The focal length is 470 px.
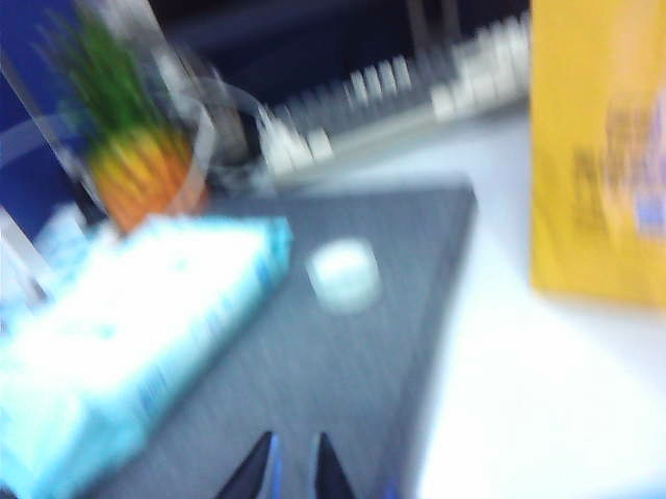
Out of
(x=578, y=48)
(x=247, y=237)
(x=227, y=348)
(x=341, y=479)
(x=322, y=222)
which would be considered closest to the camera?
(x=341, y=479)

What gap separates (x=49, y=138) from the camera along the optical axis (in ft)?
1.95

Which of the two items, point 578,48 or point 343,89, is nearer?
point 578,48

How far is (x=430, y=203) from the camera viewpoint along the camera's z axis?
1.211 ft

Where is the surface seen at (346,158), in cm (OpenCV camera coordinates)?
(0.5, -10.4, 53.0)

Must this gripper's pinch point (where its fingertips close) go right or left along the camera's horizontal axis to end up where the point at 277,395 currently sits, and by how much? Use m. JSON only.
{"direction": "left", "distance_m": 0.025}

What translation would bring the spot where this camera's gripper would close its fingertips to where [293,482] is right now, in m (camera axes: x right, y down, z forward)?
(-0.012, 0.063, 0.112)

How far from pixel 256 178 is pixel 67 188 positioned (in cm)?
25.6

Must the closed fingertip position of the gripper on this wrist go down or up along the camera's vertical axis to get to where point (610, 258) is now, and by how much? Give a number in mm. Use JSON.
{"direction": "up", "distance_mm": 34}

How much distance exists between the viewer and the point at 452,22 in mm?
608

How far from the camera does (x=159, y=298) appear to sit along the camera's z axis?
0.956 ft

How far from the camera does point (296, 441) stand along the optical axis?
22.4 cm

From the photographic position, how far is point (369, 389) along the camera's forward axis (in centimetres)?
23.8

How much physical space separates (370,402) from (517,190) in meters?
0.24

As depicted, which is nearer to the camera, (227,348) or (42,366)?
(42,366)

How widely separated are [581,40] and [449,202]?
179 mm

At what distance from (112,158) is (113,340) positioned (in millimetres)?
241

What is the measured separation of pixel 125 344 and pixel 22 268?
0.24 m

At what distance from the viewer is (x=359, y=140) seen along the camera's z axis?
522 mm

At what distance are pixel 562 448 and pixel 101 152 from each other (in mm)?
439

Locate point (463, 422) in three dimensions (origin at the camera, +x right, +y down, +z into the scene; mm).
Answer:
(60, 84, 232)

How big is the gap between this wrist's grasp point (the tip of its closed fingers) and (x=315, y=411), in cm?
14.7

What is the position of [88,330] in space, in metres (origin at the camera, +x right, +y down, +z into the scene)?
(-0.147, 0.046, 0.277)

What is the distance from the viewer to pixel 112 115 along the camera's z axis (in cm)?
43.7

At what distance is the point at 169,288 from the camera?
0.985 feet

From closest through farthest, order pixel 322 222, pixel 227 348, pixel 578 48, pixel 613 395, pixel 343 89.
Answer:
pixel 578 48
pixel 613 395
pixel 227 348
pixel 322 222
pixel 343 89

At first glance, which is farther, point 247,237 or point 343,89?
point 343,89
